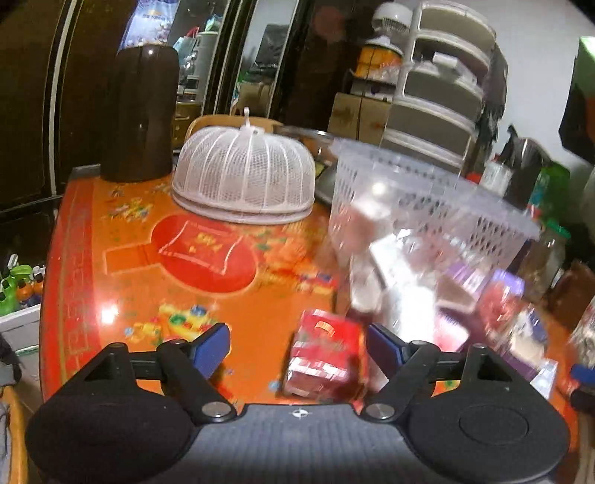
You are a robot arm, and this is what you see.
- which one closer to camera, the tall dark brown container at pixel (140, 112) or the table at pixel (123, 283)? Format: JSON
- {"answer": "table"}
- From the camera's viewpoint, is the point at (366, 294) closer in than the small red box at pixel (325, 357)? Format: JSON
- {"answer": false}
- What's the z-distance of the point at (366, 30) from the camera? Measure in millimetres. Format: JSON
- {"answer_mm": 1078}
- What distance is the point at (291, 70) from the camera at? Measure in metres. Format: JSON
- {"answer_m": 1.046}
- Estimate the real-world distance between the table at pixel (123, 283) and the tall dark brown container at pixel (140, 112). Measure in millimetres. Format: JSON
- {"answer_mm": 319}
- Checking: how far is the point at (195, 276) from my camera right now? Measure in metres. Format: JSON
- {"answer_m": 0.250}
